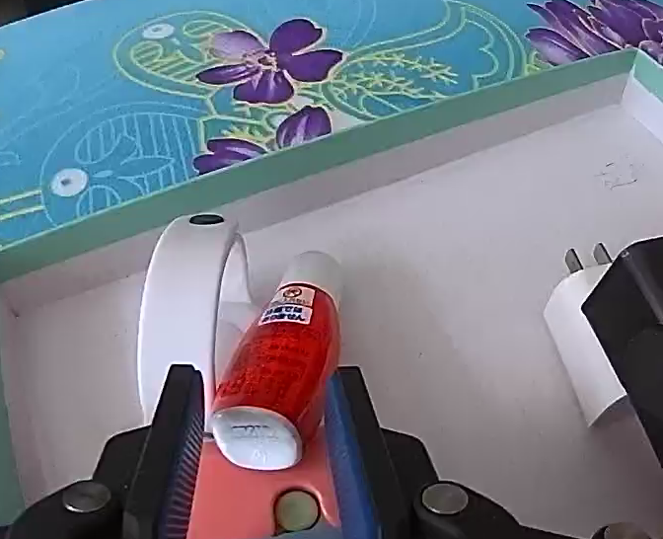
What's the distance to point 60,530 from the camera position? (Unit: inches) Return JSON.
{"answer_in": 2.6}

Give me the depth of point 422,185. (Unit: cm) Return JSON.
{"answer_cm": 22.5}

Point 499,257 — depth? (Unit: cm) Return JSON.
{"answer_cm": 20.7}

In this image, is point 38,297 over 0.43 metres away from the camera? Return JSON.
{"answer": false}

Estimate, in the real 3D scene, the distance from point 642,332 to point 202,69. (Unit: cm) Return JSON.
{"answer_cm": 21.4}

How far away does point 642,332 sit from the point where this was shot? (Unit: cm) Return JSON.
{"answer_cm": 12.7}

